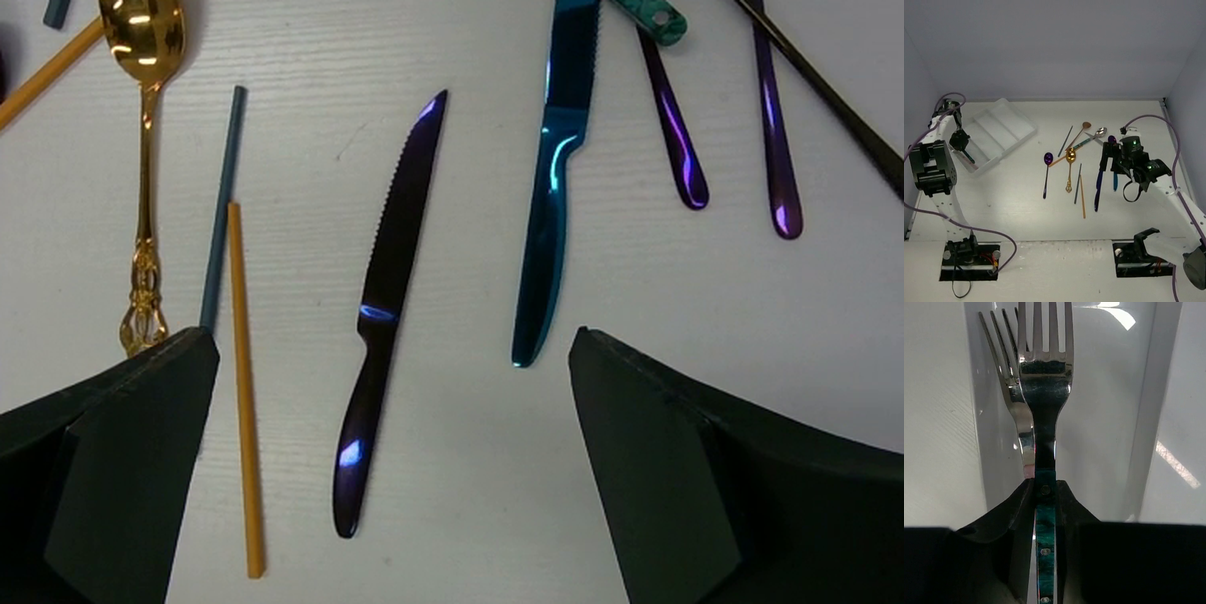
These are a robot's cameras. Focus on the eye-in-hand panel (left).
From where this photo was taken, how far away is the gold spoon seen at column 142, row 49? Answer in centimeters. around 28.6 cm
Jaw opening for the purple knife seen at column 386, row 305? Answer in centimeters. around 2.0 cm
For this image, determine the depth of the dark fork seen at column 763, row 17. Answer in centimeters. around 25.1 cm
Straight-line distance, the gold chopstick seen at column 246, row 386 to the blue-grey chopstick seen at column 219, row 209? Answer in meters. around 0.086 m
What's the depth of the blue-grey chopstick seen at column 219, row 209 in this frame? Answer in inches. around 11.8 in
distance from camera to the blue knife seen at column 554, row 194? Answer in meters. around 0.273 m
